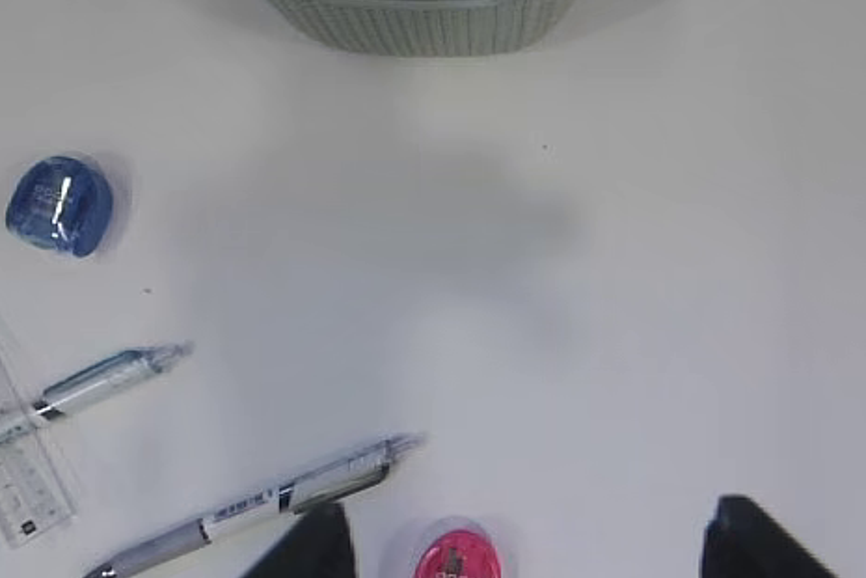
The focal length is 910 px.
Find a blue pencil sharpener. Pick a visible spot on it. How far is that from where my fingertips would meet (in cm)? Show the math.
Where the fingertips would meet: at (521, 525), depth ≈ 12.1 cm
Blue pencil sharpener: at (62, 206), depth ≈ 39.4 cm
Forward = object depth − fingertip depth = 39.4 − 12.1 = 27.3 cm
Right of the fingertips ≈ -19.9 cm
Down from the fingertips ≈ -8.0 cm
Distance = √(forward² + right² + down²) = √(27.3² + (-19.9)² + (-8.0)²) = 34.7 cm
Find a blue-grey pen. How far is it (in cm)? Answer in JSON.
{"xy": [364, 470], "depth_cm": 39.1}
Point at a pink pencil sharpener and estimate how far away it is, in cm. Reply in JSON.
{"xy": [459, 573], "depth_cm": 37.8}
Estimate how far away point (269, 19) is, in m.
0.428
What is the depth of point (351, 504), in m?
0.398
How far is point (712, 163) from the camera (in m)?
0.423
